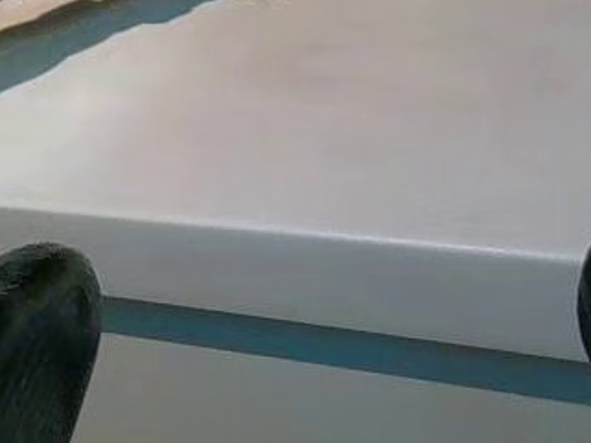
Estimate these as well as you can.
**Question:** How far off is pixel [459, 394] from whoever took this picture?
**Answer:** 23.4 centimetres.

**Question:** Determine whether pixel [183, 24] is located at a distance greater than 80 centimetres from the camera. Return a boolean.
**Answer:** False

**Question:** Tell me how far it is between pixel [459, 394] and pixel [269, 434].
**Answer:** 8.2 centimetres.

